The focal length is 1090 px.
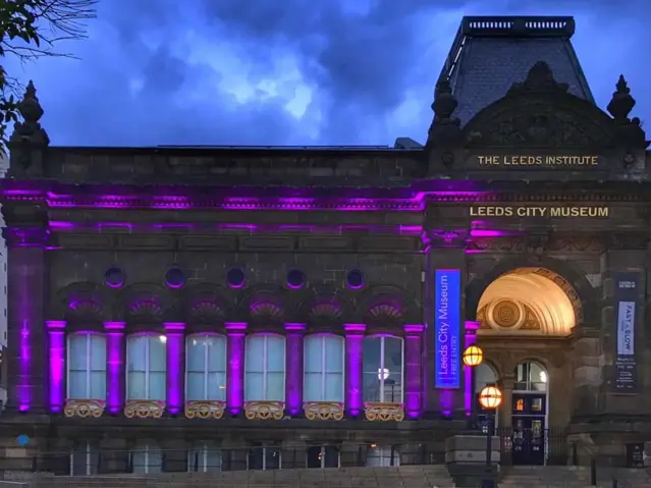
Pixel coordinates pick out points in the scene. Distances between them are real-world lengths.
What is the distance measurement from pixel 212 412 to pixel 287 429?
2708mm

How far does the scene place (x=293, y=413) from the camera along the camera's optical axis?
1489 inches

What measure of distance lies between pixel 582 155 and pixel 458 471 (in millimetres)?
12556

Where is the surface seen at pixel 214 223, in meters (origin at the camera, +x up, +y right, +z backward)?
(0.72, -3.92, -38.38)

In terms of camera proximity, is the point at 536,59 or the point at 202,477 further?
the point at 536,59

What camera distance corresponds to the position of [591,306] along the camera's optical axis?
1490 inches

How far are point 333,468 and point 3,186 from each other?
1486cm

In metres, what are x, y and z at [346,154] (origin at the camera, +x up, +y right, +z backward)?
(3.19, 0.76, -38.62)

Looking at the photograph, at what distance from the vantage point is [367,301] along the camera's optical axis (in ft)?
126

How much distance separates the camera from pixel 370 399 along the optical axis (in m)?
38.3

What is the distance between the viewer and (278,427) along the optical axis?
123ft

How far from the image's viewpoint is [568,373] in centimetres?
3975

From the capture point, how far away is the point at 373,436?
3741cm

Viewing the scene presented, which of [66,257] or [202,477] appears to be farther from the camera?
[66,257]

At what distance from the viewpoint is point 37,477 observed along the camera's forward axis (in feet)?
108

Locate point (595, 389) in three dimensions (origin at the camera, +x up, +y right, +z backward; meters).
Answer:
(-5.03, 9.32, -37.50)

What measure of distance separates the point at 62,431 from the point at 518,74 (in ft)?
72.3

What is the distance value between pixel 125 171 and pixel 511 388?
1633 centimetres

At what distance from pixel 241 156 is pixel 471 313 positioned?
9.84 meters

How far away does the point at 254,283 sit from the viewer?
126 ft
